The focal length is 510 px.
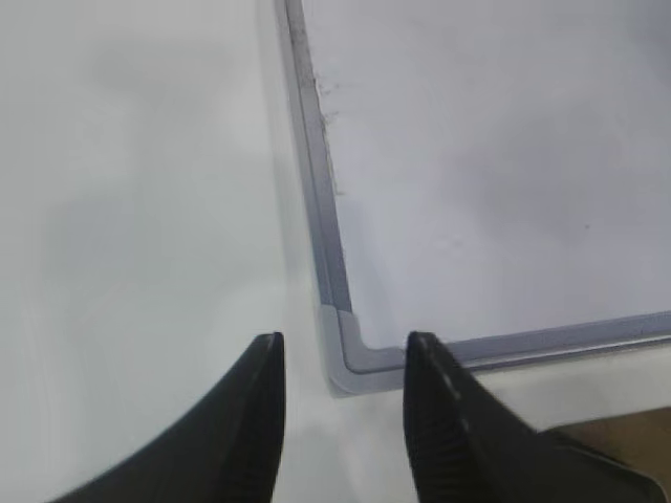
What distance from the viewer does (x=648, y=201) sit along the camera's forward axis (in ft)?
1.074

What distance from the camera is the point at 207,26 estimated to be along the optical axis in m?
0.370

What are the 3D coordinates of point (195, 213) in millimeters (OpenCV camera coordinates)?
(-88, -13, 323)

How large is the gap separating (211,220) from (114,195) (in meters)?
0.063

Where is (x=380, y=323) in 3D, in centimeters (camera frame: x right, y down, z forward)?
(2.6, 5.1, 29.6)

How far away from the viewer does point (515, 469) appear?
0.067 meters

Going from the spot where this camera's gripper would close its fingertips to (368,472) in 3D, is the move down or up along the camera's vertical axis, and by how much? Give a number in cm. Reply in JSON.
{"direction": "down", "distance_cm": 9.1}

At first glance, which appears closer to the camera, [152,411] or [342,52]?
[152,411]

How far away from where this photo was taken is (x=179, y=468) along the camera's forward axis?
0.068 metres

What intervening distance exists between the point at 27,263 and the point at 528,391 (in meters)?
0.301

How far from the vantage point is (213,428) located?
0.258ft

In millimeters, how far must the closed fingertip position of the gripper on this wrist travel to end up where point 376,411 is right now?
178

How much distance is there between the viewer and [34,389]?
0.938ft

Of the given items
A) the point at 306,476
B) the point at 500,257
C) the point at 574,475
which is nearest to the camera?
the point at 574,475

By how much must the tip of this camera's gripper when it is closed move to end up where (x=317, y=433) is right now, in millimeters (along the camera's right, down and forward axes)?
(-13, 73, 161)

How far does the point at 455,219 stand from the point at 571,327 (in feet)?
0.296

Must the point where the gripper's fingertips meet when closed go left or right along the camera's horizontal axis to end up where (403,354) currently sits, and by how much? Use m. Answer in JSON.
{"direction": "right", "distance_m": 0.035}

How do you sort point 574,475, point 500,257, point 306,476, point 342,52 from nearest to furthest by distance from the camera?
1. point 574,475
2. point 306,476
3. point 500,257
4. point 342,52

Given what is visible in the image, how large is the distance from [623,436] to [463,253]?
0.131 meters

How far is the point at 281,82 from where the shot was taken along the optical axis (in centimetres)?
35.6

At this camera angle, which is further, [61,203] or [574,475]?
[61,203]

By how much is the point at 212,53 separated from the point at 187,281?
164 millimetres

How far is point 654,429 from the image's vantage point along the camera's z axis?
0.950 feet

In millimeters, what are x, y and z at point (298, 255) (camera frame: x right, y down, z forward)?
(-23, 13, 315)

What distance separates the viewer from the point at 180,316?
302mm

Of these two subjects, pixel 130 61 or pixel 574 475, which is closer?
pixel 574 475

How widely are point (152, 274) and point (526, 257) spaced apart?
22.5cm
